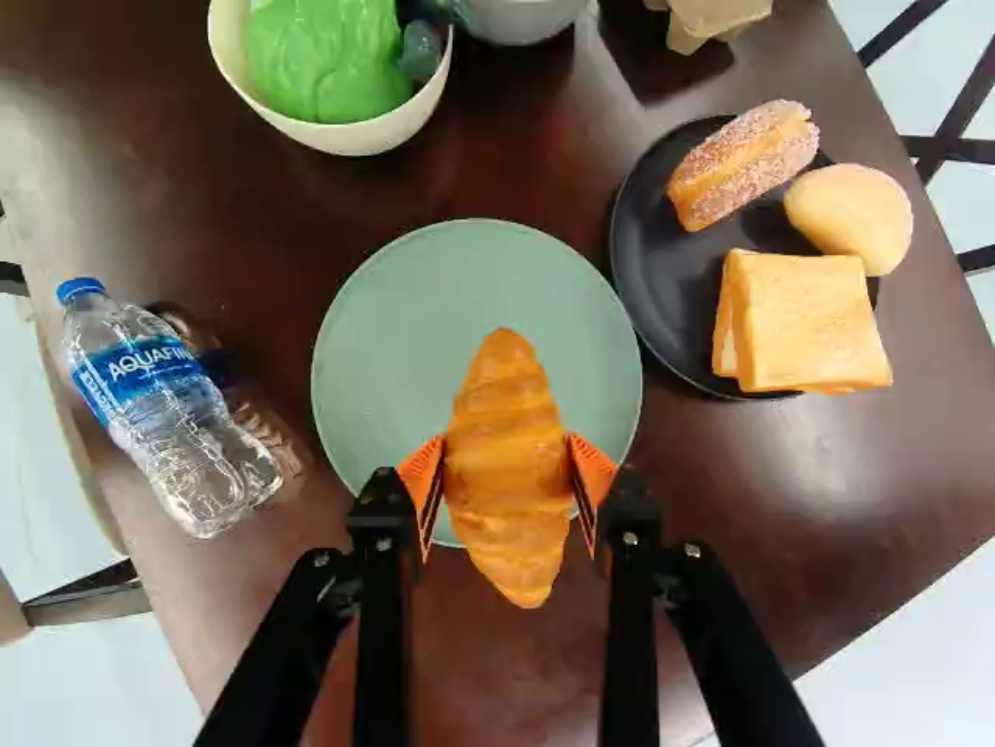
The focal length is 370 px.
If this photo were flipped left-to-right, would the sugar-crusted split doughnut be to the right or left of the glossy golden-brown croissant?
left
Packing a shelf left to right in the order shown in the photo, does the sugar-crusted split doughnut go in after or before the glossy golden-brown croissant?
after
Viewed upside down, would the smooth bun look lower in the photo than the glossy golden-brown croissant?
yes
If the goal is to get the smooth bun farther from the photo's vertical midline, should I tap its right or left side?
left
